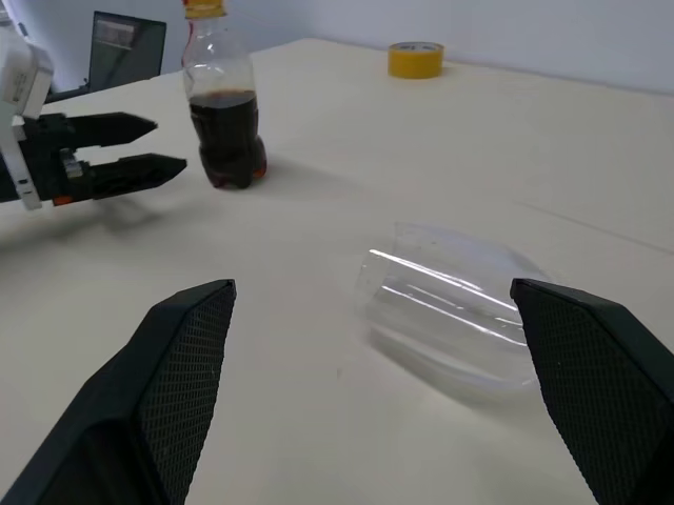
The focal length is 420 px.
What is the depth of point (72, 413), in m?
0.056
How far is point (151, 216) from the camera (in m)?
0.354
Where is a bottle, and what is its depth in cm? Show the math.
Location: (216, 62)
Endpoints: (187, 98), (254, 88)
Size in the image = √((254 − 187)² + (98 − 88)²) = 68 px
Physical size ≈ 5.6 cm
Distance = focal length × physical size / size in the image = 420 × 5.6 / 68 = 34.6 cm
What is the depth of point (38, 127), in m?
0.291
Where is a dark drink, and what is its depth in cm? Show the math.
Location: (223, 115)
Endpoints: (221, 90), (237, 187)
Size in the image = √((237 − 221)² + (187 − 90)²) = 98 px
Physical size ≈ 8.6 cm
Distance = focal length × physical size / size in the image = 420 × 8.6 / 98 = 36.9 cm
